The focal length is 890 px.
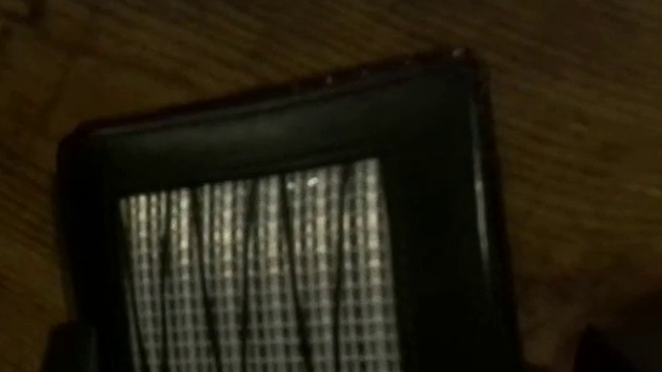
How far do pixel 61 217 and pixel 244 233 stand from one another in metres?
0.045

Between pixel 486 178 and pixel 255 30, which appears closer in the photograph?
pixel 486 178

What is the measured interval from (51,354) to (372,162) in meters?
0.074

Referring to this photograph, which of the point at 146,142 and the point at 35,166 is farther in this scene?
the point at 35,166

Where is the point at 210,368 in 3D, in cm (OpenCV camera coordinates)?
(-2.5, 3.8, 17.9)

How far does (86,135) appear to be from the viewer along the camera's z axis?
195 mm

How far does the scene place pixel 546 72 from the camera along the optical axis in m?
0.188

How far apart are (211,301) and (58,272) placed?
0.167 ft

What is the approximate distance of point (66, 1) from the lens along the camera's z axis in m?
0.209

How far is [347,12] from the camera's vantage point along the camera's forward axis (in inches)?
7.71

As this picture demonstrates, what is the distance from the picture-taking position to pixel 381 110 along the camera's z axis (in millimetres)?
179

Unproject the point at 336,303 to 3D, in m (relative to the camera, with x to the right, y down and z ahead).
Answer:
(0.001, 0.023, 0.174)

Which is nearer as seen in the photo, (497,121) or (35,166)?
(497,121)

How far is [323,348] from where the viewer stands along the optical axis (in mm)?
174

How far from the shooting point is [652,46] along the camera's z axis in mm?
185

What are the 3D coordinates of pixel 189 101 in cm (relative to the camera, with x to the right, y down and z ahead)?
(-3.2, -1.9, 20.3)

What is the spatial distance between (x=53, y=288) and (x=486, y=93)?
0.356 feet

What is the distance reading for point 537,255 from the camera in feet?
0.620

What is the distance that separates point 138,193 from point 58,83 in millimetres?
41

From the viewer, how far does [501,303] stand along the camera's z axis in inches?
6.79

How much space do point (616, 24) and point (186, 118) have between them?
0.279 feet
